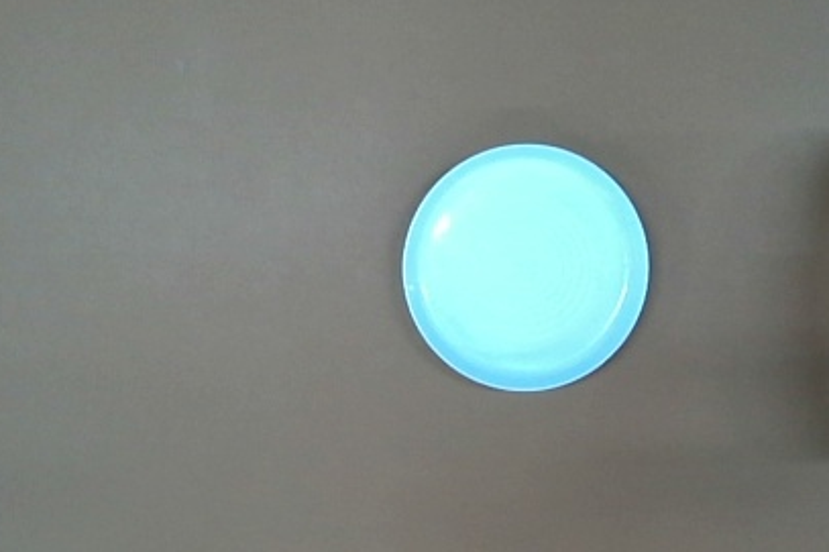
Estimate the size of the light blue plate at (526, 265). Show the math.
Actual span ~ 18.6 cm
Opposite edges: (526, 145), (526, 390)
Span in pixels = 390 - 145 = 245 px
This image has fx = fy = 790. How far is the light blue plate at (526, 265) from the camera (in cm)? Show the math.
Depth = focal length * actual span / span in pixels = 790 * 18.6 / 245 = 60.0 cm
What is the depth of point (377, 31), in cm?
59.7
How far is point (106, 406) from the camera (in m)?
0.641
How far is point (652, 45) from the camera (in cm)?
59.3
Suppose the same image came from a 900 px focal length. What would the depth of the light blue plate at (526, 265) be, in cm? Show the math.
Depth = focal length * actual span / span in pixels = 900 * 18.6 / 245 = 68.3 cm
